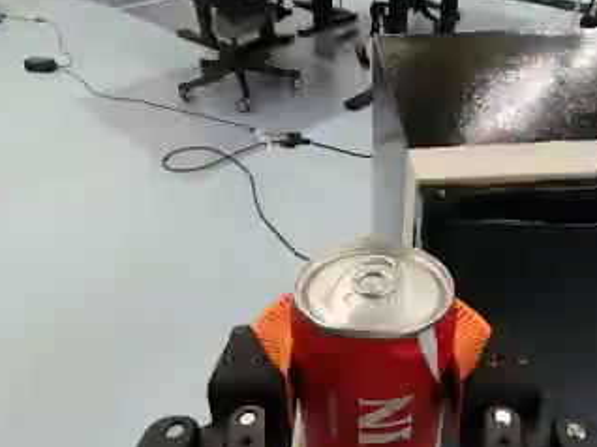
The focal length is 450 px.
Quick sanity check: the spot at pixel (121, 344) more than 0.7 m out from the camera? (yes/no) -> Yes.
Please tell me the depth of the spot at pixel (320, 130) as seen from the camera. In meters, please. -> Around 2.12 m.
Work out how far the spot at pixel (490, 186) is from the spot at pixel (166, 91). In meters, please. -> I'd say 2.48 m.
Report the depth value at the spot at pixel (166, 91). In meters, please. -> The camera is 2.58 m from the spot at pixel (166, 91).
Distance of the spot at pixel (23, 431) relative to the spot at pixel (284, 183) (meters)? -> Best guess: 1.09 m.
